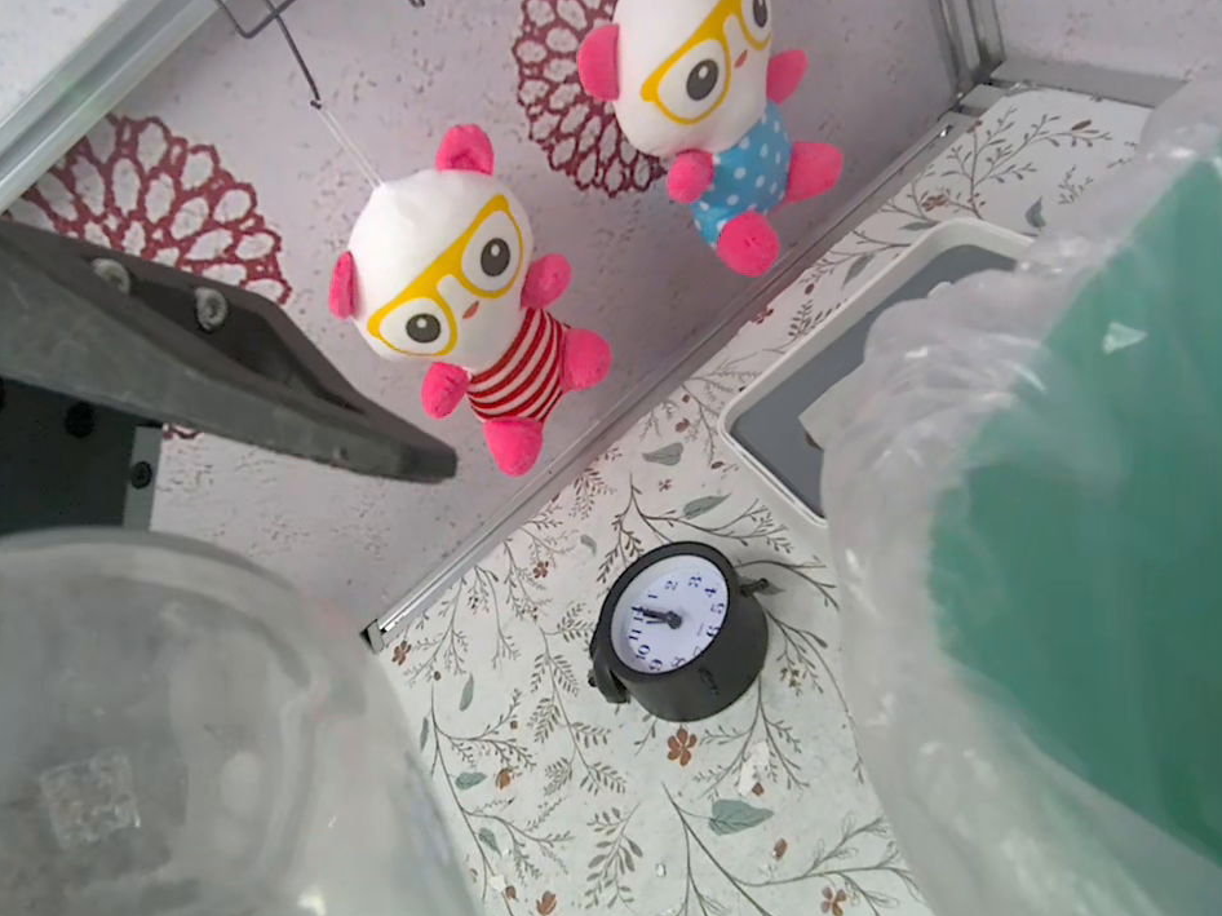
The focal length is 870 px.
depth to the small clock at pixel (680, 640) = 18.3 inches
the small clock at pixel (680, 640) span across = 3.7 inches
